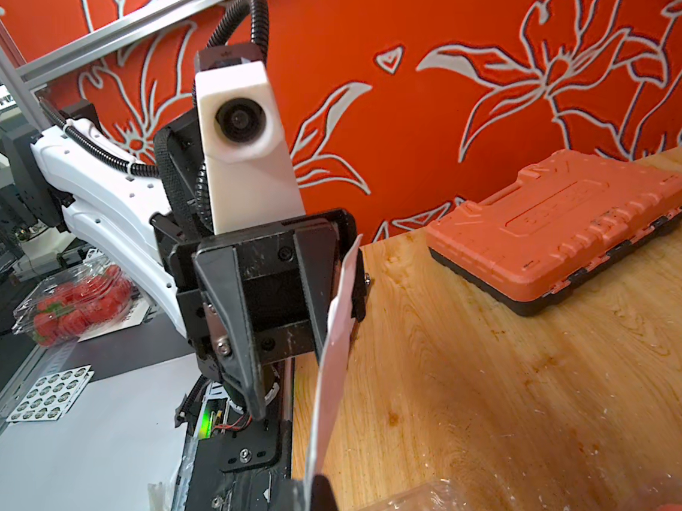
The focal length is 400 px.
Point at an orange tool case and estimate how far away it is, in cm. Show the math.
Pixel: (581, 208)
Edges: (468, 279), (646, 166)
Size in the image = sqrt((646 - 468)**2 + (279 - 166)**2) = 211 px
Actual size ~ 27.3 cm
Distance = focal length * actual size / size in the image = 400 * 27.3 / 211 = 51.8 cm
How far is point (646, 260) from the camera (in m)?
0.48
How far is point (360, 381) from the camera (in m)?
0.49
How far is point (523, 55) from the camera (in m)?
0.62
